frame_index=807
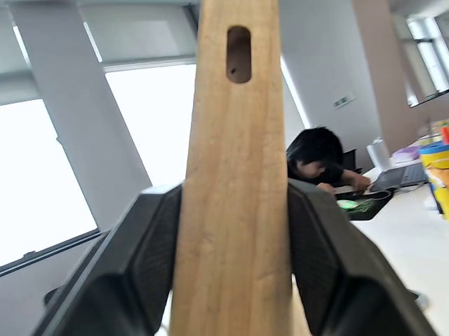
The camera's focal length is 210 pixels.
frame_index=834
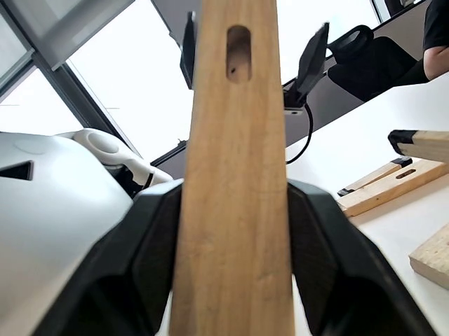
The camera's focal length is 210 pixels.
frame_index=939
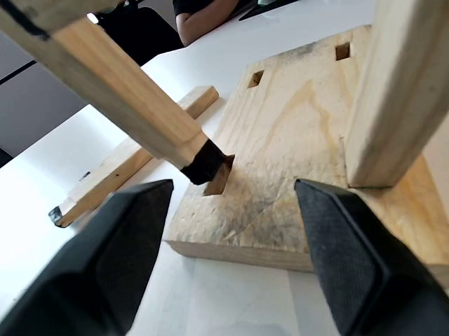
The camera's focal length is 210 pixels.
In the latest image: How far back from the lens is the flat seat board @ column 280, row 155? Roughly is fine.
About 13 centimetres

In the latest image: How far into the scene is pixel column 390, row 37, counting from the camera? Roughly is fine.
About 6 centimetres

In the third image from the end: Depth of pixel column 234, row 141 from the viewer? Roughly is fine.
About 8 centimetres

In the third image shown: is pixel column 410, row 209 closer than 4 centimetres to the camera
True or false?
False

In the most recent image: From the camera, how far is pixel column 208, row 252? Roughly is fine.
About 12 centimetres

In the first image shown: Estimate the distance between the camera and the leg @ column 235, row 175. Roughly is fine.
About 8 centimetres

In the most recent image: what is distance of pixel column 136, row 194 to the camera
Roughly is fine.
About 7 centimetres

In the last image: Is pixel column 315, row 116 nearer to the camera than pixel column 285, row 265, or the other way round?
Pixel column 285, row 265

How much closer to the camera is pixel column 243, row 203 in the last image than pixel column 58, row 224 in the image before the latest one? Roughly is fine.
3 centimetres

